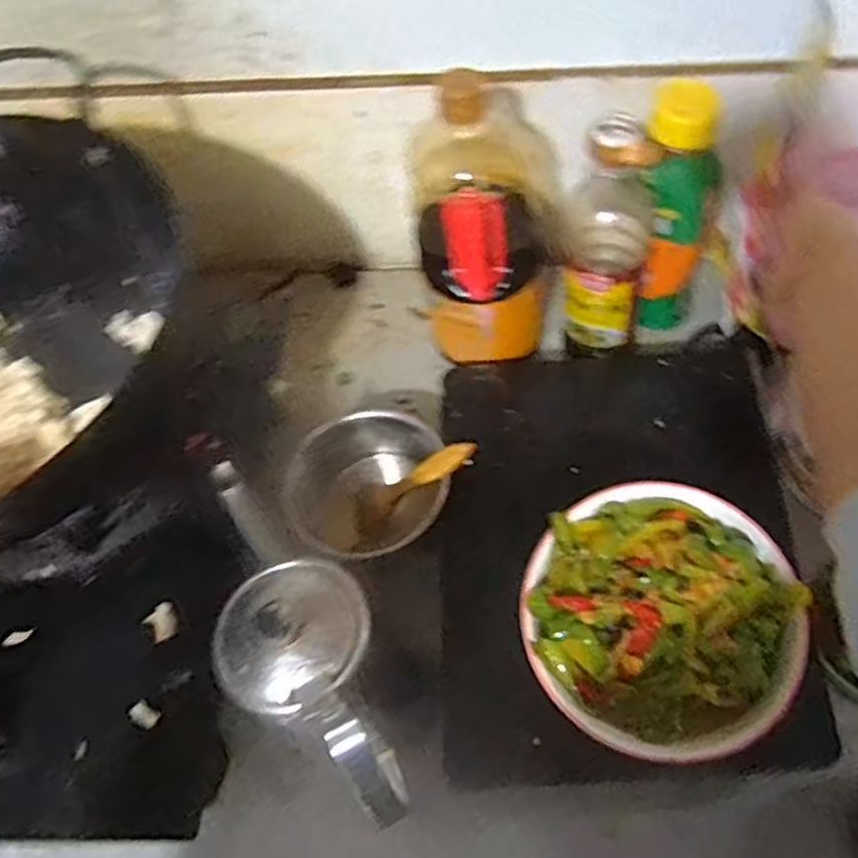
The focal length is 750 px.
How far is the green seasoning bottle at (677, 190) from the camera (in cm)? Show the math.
Edge pixels: (688, 79), (672, 330)
Real size ≈ 22.8 cm
Size in pixels = √((688 − 672)² + (330 − 79)²) = 252 px
Depth = focal length × real size ÷ size in pixels = 750 × 22.8 ÷ 252 = 67.9 cm
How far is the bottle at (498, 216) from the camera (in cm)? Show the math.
Edge pixels: (468, 70), (508, 361)
Real size ≈ 24.9 cm
Size in pixels = √((508 − 468)² + (361 − 70)²) = 294 px
Depth = focal length × real size ÷ size in pixels = 750 × 24.9 ÷ 294 = 63.5 cm
